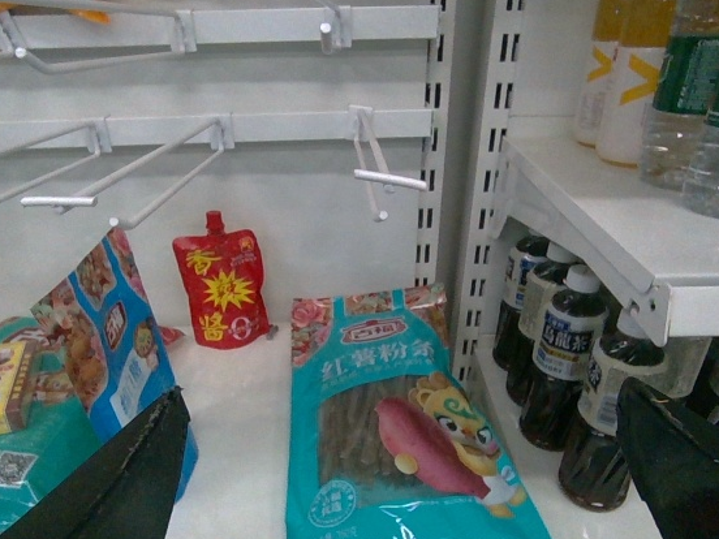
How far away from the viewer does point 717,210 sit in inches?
14.91

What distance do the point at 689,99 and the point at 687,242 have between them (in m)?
0.133

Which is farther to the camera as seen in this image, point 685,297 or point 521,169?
point 521,169

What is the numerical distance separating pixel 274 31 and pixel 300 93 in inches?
2.74

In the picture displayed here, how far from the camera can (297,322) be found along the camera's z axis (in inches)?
26.37

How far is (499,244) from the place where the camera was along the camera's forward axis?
0.676 m

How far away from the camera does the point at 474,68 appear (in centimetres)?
60.4

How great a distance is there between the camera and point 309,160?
61.0 centimetres

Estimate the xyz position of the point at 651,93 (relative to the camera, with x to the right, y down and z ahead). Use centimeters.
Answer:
(24.9, -15.1, 45.6)

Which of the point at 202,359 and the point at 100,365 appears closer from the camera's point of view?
the point at 100,365

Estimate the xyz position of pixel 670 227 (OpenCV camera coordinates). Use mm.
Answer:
(216, -29, 367)

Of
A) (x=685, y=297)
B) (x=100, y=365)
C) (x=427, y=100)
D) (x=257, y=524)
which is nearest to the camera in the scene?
(x=685, y=297)

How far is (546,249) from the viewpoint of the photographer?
0.609 metres

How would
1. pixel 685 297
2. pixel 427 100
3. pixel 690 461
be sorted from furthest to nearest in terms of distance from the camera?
pixel 427 100 → pixel 685 297 → pixel 690 461

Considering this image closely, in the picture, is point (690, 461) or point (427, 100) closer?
point (690, 461)

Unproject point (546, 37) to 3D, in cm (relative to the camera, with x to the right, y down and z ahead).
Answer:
(19.8, -24.7, 56.8)

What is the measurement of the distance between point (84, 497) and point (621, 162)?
0.533m

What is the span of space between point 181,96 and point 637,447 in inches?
22.29

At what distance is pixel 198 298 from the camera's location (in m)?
0.622

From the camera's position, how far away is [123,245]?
1.409ft

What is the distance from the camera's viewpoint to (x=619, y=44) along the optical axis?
1.568 feet

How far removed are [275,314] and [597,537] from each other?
43.9 cm

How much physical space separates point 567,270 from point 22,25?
585 millimetres
